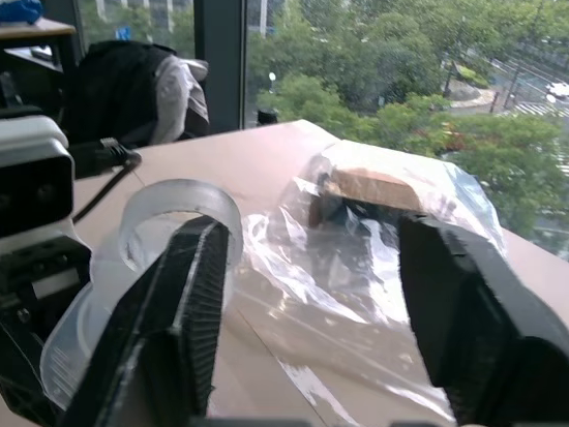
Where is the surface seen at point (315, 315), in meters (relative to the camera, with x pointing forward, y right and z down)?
(0.353, 0.026, 0.088)

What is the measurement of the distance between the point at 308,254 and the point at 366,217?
7.6 cm

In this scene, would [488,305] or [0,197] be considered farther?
[0,197]

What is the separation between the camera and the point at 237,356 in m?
0.342

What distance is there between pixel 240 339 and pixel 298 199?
16.7 centimetres

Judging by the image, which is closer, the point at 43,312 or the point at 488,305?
the point at 488,305

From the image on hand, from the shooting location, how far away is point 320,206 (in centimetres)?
44.4

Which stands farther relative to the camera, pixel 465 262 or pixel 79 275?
pixel 79 275

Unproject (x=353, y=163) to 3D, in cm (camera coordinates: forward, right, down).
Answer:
(47.6, 7.9, -5.7)

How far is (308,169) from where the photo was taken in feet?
1.566

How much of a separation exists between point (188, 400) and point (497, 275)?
0.182 ft

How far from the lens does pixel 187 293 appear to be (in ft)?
0.218

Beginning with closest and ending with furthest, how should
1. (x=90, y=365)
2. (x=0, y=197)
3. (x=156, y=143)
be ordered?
1. (x=90, y=365)
2. (x=0, y=197)
3. (x=156, y=143)

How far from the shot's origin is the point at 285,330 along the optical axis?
358mm

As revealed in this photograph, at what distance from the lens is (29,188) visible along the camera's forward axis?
0.169m

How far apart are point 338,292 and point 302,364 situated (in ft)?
0.232

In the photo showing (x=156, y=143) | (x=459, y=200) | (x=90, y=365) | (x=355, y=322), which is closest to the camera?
(x=90, y=365)

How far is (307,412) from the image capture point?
0.302 metres

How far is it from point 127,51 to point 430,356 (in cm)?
109.1

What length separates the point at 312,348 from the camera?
34.3 cm

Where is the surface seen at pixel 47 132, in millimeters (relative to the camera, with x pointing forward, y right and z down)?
(172, -102, -35)

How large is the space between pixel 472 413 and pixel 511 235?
497mm

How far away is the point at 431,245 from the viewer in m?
0.083
